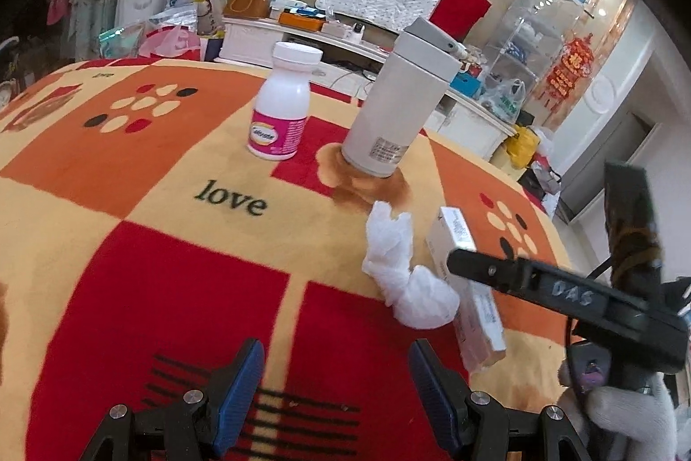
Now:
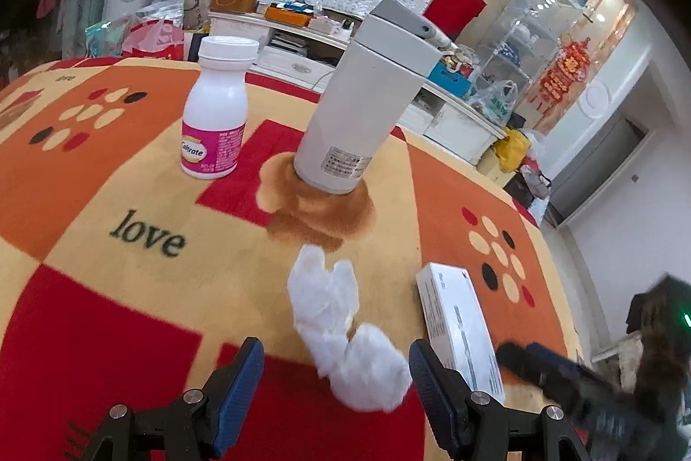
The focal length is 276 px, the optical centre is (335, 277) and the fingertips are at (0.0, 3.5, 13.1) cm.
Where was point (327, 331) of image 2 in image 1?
[395, 265]
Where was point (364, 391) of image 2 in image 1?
[425, 311]
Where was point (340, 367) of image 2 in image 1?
[405, 292]
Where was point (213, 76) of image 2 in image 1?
[286, 75]
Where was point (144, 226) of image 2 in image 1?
[227, 192]
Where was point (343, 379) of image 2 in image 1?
[408, 302]
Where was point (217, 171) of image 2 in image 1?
[283, 153]
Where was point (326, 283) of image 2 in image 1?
[394, 227]
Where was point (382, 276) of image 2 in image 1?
[422, 239]
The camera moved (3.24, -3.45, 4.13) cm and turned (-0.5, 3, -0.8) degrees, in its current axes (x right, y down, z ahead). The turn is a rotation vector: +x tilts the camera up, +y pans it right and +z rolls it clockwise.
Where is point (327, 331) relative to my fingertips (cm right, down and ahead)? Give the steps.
Same point in image 1: (395, 265)
Lens distortion: small
Without the rotation = (395, 265) rotated by (0.5, -3, 0.8) degrees = (380, 263)
Shift in y = 263 − 331 = -68 px
Pixels from centre = 263 − 277 = -14 px
Depth = (focal length × move down − pixels from centre × move ahead) ÷ shift = (276 × (-3.45) − (-14) × 4.13) ÷ (-68) = (-952.2 − (-57.82)) ÷ (-68) = -894.38 ÷ (-68) = 13.2 cm
Right of the camera = (x − centre x) × depth ÷ focal length = (327 − 335) × 13.2 ÷ 276 = -0.4 cm
Down from the camera = (y − centre y) × depth ÷ focal length = (331 − 277) × 13.2 ÷ 276 = 2.6 cm
From the fingertips = (right, down, depth) − fingertips = (-0.4, 2.6, 13.2) − (0.0, 3.5, 13.1) = (-0.4, -0.9, 0.1) cm
Is that point where the fingertips would close? yes
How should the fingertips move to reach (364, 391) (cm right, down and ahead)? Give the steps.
Same point in image 1: (425, 311)
Lens distortion: small
Without the rotation = (425, 311) rotated by (0.5, -3, 0.8) degrees = (409, 309)
Shift in y = 309 − 391 = -82 px
Pixels from centre = 309 − 277 = 32 px
Depth = (focal length × move down − pixels from centre × move ahead) ÷ shift = (276 × (-3.45) − 32 × 4.13) ÷ (-82) = (-952.2 − 132.16) ÷ (-82) = -1084.36 ÷ (-82) = 13.2 cm
Right of the camera ≈ 1.5 cm
Down from the camera ≈ 5.8 cm
From the fingertips = (right, down, depth) − fingertips = (1.5, 5.8, 13.2) − (0.0, 3.5, 13.1) = (1.5, 2.3, 0.1) cm
Is that point where the fingertips would close? no
